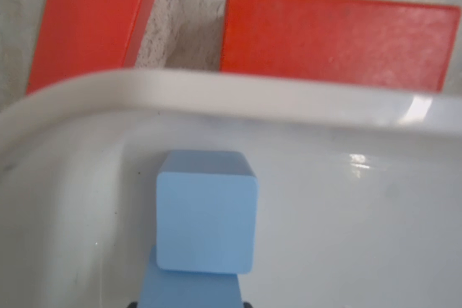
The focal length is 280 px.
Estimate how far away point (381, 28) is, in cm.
7.0
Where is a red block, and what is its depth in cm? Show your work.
Location: (356, 41)
Edges: (224, 32), (452, 49)
Size in pixels = √((452 − 224)² + (49 − 32)²) = 229 px
Actual size ≈ 5.7 cm
Distance = focal length × actual size ÷ size in pixels = 280 × 5.7 ÷ 229 = 7.0 cm
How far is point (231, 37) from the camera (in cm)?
7.2
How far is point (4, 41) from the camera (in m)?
0.104
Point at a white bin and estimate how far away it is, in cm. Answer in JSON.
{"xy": [373, 277], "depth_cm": 11.0}
